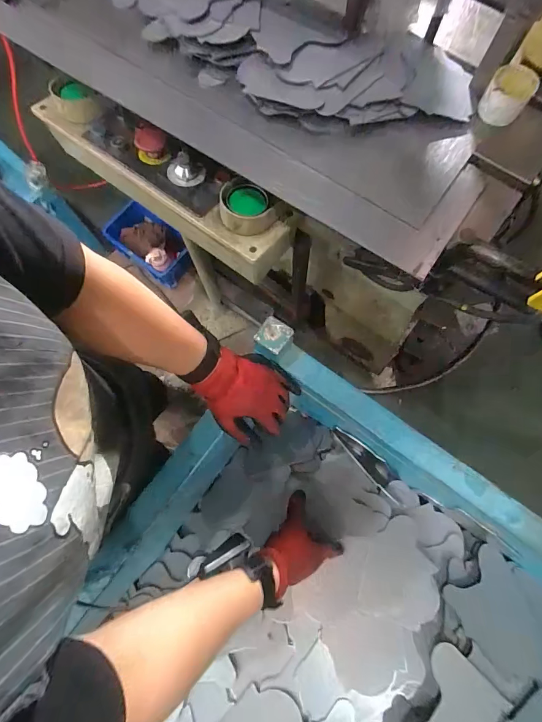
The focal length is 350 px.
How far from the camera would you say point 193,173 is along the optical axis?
63.6 centimetres

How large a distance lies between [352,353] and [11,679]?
1.202 metres

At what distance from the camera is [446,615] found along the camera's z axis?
1.729ft

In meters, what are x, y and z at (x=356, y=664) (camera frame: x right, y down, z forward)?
(0.128, 0.453, 0.530)

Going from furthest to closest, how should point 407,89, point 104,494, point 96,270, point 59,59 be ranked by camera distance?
point 59,59 > point 407,89 > point 104,494 > point 96,270

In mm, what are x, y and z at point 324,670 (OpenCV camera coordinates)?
(79, 459, 526)

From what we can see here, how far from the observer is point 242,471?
2.187 ft

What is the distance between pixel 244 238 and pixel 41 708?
22.79 inches

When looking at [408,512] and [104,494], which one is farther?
[408,512]

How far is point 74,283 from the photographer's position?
0.898ft

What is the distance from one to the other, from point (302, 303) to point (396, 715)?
1121mm

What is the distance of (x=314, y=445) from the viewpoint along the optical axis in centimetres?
65.6

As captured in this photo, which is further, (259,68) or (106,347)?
(259,68)

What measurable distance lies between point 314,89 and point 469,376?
143.9cm

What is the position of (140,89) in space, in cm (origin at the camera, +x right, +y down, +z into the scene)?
(-22.1, -46.2, 58.4)

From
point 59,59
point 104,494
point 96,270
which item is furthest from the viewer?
point 59,59

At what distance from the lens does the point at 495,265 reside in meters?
0.482

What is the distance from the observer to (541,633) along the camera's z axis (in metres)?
0.534

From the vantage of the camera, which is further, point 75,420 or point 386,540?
point 386,540

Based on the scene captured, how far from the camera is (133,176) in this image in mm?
627

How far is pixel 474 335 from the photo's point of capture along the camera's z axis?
144.6cm

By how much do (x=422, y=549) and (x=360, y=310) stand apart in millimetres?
591

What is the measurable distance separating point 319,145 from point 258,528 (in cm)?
65.8
